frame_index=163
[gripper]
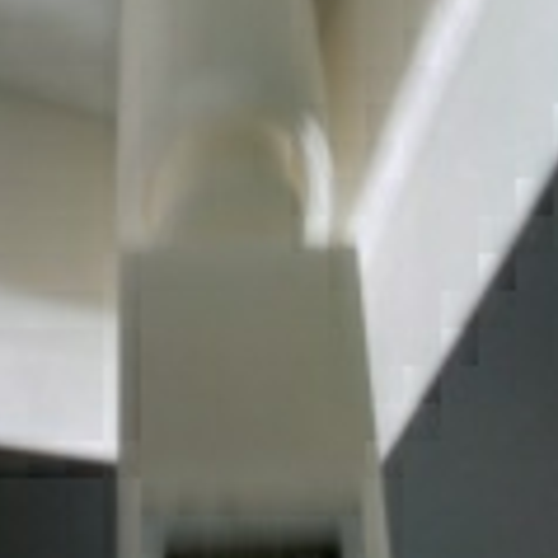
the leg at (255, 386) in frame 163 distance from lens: 8.6cm
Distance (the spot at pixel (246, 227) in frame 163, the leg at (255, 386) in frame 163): 1.5cm
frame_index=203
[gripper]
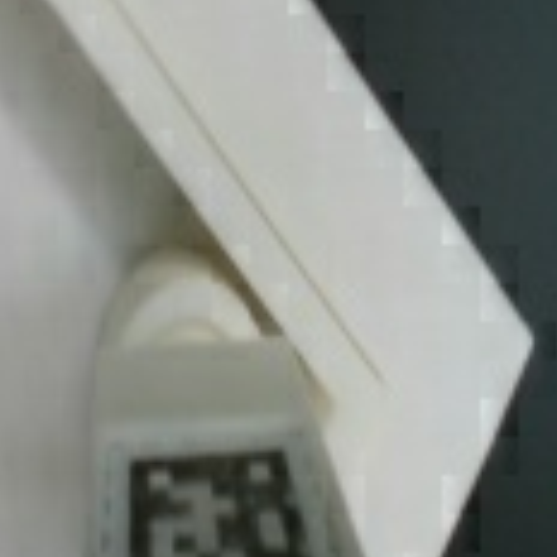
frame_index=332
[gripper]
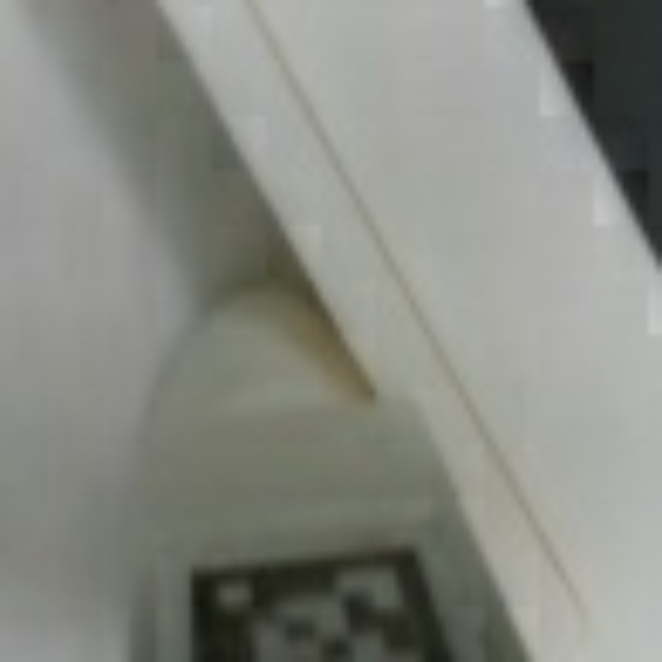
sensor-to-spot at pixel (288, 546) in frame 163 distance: 7.8cm
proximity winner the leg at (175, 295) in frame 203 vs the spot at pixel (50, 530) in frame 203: the leg at (175, 295) in frame 203
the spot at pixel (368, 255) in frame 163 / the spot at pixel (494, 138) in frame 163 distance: 2.2cm
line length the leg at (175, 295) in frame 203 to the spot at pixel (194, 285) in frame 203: 0.4cm
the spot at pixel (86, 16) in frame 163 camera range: 12.2cm
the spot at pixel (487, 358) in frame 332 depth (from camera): 11.8cm
